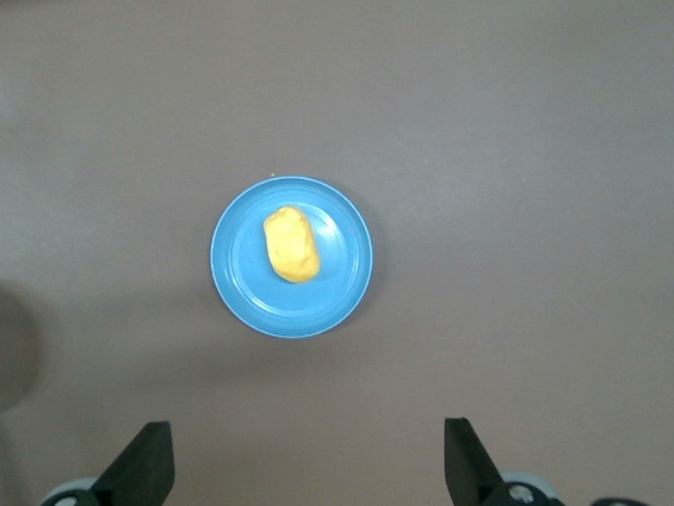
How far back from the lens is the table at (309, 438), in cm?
Looks like 59.2 centimeters.
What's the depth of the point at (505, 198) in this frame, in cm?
It's about 57.4 centimeters away.
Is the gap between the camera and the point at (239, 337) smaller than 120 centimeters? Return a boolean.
true
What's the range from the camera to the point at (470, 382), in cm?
About 58.5 centimeters from the camera.
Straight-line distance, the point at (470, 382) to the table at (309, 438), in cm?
About 21.9 centimeters, straight-line.
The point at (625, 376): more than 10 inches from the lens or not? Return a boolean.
true
